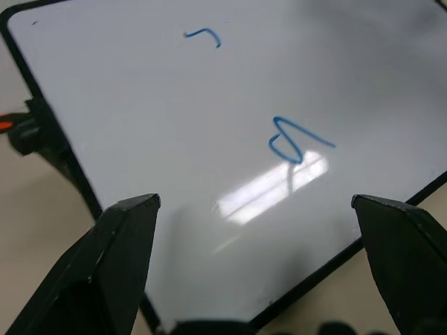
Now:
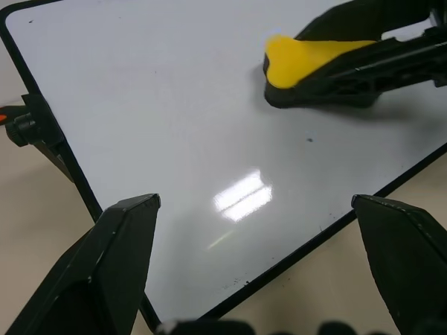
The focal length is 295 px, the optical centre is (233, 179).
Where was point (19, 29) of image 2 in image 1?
[24, 31]
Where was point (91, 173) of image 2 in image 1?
[101, 183]
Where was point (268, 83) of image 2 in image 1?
moved
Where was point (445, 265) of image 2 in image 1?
on the gripper
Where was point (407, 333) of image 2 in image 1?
on the gripper
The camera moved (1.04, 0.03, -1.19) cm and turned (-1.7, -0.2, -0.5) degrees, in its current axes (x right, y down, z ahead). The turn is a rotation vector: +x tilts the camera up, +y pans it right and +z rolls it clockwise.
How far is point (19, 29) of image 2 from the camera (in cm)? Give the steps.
Same point in image 1: (24, 31)
Lens distortion: small
Corrected for the turn = (24, 31) rotated by (1.7, 0.2, 0.5) degrees = (24, 18)
Parallax in y = 18 - 29 = -11 px
Pixels from centre = 18 - 179 = -161 px
Depth = (focal length * move down - pixels from centre * move ahead) / parallax = (295 * 0.03 - (-161) * (-1.19)) / (-11) = (8.85 - 191.59) / (-11) = -182.74 / (-11) = 16.6 cm
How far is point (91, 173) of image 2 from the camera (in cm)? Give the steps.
Same point in image 1: (101, 183)
Lens distortion: small
Corrected for the turn = (101, 183) rotated by (1.7, 0.2, 0.5) degrees = (102, 173)
Parallax in x = 102 - 91 = 11 px
Pixels from centre = 102 - 233 = -131 px
Depth = (focal length * move right - pixels from centre * move ahead) / parallax = (295 * 1.04 - (-131) * (-1.19)) / 11 = (306.8 - 155.89) / 11 = 150.91 / 11 = 13.7 cm
